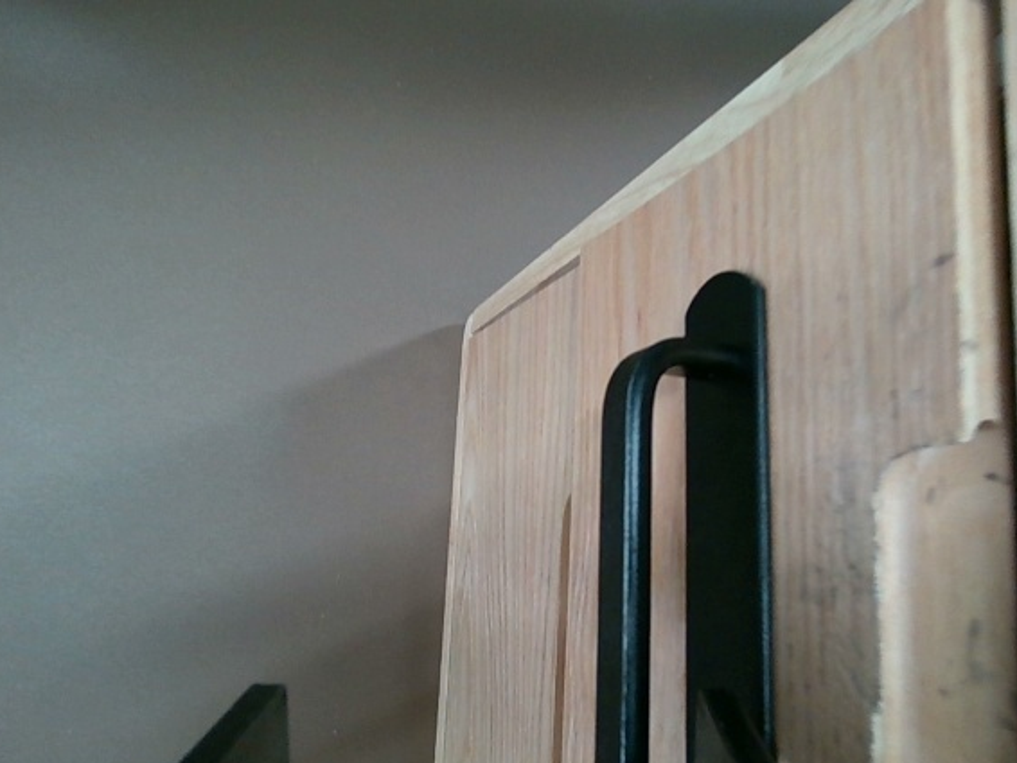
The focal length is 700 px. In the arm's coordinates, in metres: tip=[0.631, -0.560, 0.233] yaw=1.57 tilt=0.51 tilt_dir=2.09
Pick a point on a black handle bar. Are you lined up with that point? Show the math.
Black handle bar: pixel (622, 613)
Spot straight below the gripper: (325, 572)
Gap right in the picture ~ 0.024 m
Gap up in the picture ~ 0.013 m (measured in the arm's xy plane; from this camera angle, the point appears below the landing spot)
Picture right, in the arm's axes = (cos(yaw), sin(yaw)) = (cos(1.57), sin(1.57)) = (0.001, 1.000)
Picture up, in the arm's axes = (-sin(yaw), cos(yaw)) = (-1.000, 0.001)
Move = gap right * picture right + gap up * picture up = 0.024 * (0.001, 1.000) + 0.013 * (-1.000, 0.001) = (-0.013, 0.024) m
Goal = tip + move = (0.631, -0.560) + (-0.013, 0.024) = (0.618, -0.536) m
Length of the move = sqrt((-0.013)**2 + 0.024**2) = 0.027 m
Lined up (within 0.02 m)? 0.027 >= 0.02, so no
